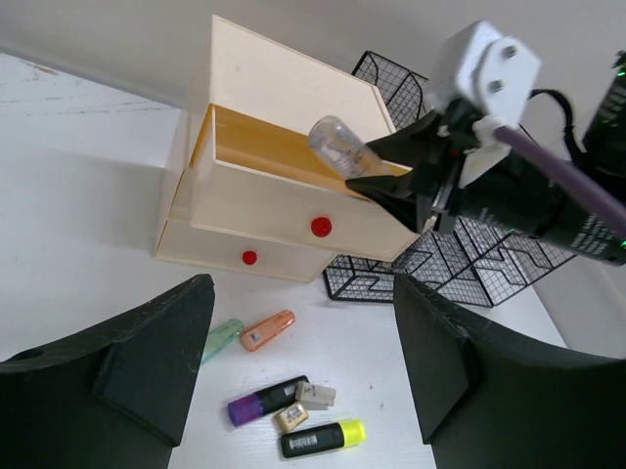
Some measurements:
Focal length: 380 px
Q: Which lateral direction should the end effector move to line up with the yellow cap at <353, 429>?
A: Right.
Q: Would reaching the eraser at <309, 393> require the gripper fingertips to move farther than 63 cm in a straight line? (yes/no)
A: No.
